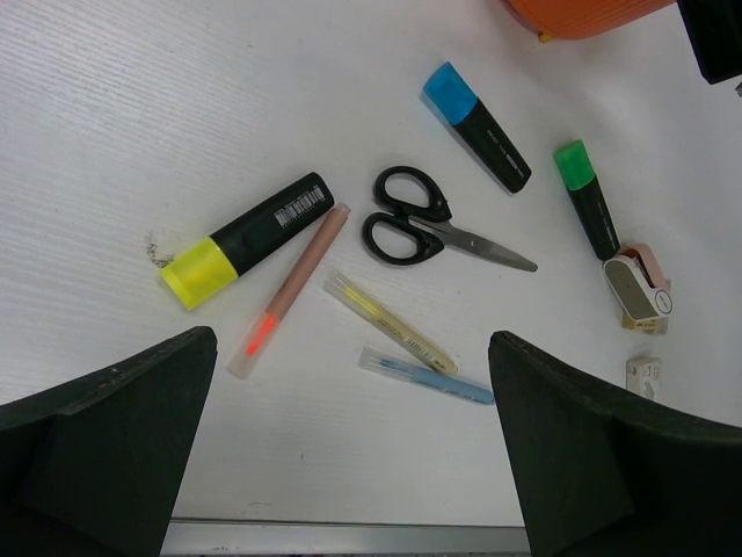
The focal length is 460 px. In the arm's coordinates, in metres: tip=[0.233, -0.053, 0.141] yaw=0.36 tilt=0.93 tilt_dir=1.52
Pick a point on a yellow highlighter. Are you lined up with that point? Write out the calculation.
Yellow highlighter: pixel (362, 302)
Going straight down, the gripper lands at: (252, 303)
Error right in the image ≈ 0.069 m
Error up in the image ≈ -0.001 m
Image right, in the arm's axes = (cos(yaw), sin(yaw)) = (cos(0.36), sin(0.36)) = (0.936, 0.352)
Image up, in the arm's axes = (-sin(yaw), cos(yaw)) = (-0.352, 0.936)
Move = error right × image right + error up × image up = 0.069 × (0.936, 0.352) + (-0.001) × (-0.352, 0.936) = (0.065, 0.023) m
Goal = tip + move = (0.233, -0.053) + (0.065, 0.023) = (0.298, -0.030) m
Length of the move = √(0.065² + 0.023²) = 0.069 m
Lined up (within 0.02 m)? 0.069 ≥ 0.02, so no
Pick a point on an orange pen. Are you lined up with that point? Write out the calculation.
Orange pen: pixel (240, 362)
Going straight down, the gripper lands at: (252, 303)
Error right in the image ≈ -0.007 m
Error up in the image ≈ -0.035 m
Image right, in the arm's axes = (cos(yaw), sin(yaw)) = (cos(0.36), sin(0.36)) = (0.936, 0.352)
Image up, in the arm's axes = (-sin(yaw), cos(yaw)) = (-0.352, 0.936)
Move = error right × image right + error up × image up = -0.007 × (0.936, 0.352) + (-0.035) × (-0.352, 0.936) = (0.006, -0.035) m
Goal = tip + move = (0.233, -0.053) + (0.006, -0.035) = (0.239, -0.088) m
Length of the move = √(0.006² + (-0.035)²) = 0.036 m
Lined up (within 0.02 m)? 0.036 ≥ 0.02, so no
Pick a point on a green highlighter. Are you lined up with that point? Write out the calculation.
Green highlighter: pixel (573, 161)
Going straight down, the gripper lands at: (252, 303)
Error right in the image ≈ 0.245 m
Error up in the image ≈ 0.102 m
Image right, in the arm's axes = (cos(yaw), sin(yaw)) = (cos(0.36), sin(0.36)) = (0.936, 0.352)
Image up, in the arm's axes = (-sin(yaw), cos(yaw)) = (-0.352, 0.936)
Move = error right × image right + error up × image up = 0.245 × (0.936, 0.352) + 0.102 × (-0.352, 0.936) = (0.193, 0.182) m
Goal = tip + move = (0.233, -0.053) + (0.193, 0.182) = (0.426, 0.129) m
Length of the move = √(0.193² + 0.182²) = 0.265 m
Lined up (within 0.02 m)? 0.265 ≥ 0.02, so no
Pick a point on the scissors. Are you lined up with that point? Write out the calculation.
Scissors: pixel (431, 231)
Going straight down, the gripper lands at: (252, 303)
Error right in the image ≈ 0.122 m
Error up in the image ≈ 0.045 m
Image right, in the arm's axes = (cos(yaw), sin(yaw)) = (cos(0.36), sin(0.36)) = (0.936, 0.352)
Image up, in the arm's axes = (-sin(yaw), cos(yaw)) = (-0.352, 0.936)
Move = error right × image right + error up × image up = 0.122 × (0.936, 0.352) + 0.045 × (-0.352, 0.936) = (0.098, 0.085) m
Goal = tip + move = (0.233, -0.053) + (0.098, 0.085) = (0.331, 0.032) m
Length of the move = √(0.098² + 0.085²) = 0.130 m
Lined up (within 0.02 m)? 0.130 ≥ 0.02, so no
